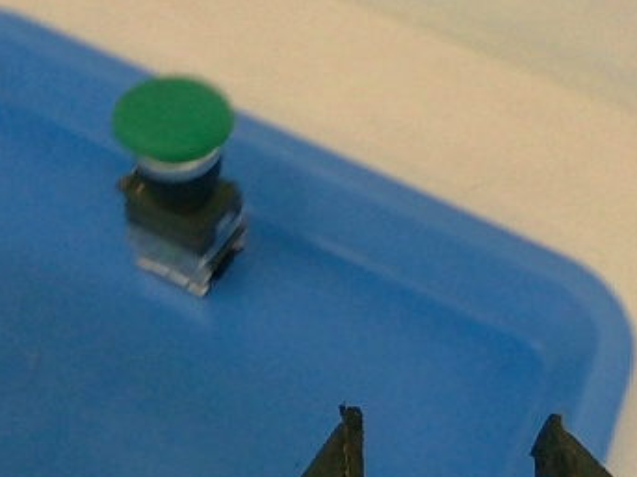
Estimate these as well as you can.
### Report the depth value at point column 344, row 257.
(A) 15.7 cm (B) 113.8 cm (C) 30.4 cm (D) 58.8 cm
(C) 30.4 cm

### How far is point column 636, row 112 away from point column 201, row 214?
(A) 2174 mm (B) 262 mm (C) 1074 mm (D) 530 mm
(B) 262 mm

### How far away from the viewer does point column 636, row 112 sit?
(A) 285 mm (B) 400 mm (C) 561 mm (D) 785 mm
(B) 400 mm

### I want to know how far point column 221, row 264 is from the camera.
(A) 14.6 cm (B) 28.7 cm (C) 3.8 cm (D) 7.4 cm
(B) 28.7 cm

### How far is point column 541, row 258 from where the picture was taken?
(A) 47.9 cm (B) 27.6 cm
(B) 27.6 cm

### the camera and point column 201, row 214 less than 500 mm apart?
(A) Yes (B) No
(A) Yes

